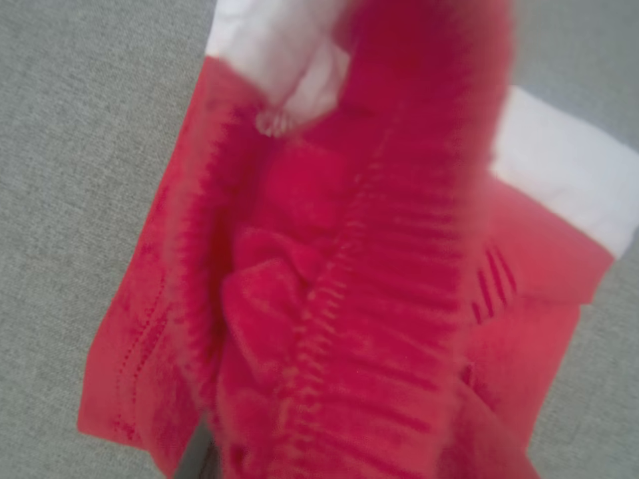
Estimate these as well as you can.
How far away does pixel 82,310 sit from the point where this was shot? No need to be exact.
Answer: approximately 4 in
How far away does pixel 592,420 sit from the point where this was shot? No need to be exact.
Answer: approximately 5 in
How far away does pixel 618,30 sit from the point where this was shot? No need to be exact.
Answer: approximately 5 in
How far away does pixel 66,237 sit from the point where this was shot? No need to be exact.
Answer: approximately 4 in
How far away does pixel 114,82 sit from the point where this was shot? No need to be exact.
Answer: approximately 4 in
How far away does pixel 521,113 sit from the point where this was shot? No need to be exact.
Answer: approximately 5 in
